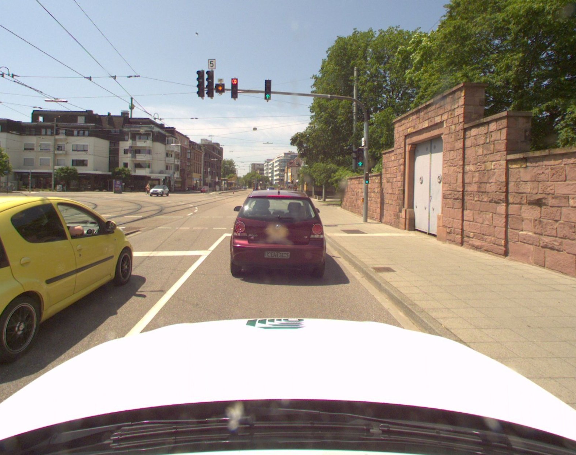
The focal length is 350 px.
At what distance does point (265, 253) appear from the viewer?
5707 mm

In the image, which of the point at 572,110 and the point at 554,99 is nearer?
the point at 572,110

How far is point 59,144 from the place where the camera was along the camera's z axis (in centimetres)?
6208

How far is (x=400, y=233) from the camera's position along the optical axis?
1145cm

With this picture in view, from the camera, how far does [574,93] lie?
41.1 ft

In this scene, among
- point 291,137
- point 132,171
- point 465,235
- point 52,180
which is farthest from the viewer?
point 132,171

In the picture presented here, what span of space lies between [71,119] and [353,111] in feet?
206

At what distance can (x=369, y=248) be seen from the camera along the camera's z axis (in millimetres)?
8484

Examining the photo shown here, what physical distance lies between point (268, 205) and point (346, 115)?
1972 cm

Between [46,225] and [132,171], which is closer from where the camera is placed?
[46,225]

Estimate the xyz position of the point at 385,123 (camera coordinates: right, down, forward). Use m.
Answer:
(5.52, -5.88, 19.91)

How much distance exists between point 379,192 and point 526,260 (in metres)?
8.91

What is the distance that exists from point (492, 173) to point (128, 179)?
220 feet

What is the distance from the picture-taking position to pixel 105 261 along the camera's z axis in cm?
484

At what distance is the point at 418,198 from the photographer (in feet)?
38.6

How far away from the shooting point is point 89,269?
446 cm

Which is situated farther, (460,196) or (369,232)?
(369,232)

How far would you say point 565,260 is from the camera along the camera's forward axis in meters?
5.85

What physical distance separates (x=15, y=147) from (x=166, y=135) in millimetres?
27238

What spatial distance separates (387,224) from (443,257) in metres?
7.09

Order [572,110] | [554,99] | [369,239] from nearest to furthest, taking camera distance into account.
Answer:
[369,239]
[572,110]
[554,99]

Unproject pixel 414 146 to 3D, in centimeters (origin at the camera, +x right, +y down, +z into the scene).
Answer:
(424, -273, 1189)

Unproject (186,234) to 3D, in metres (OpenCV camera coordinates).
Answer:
(-3.16, 0.20, 10.87)
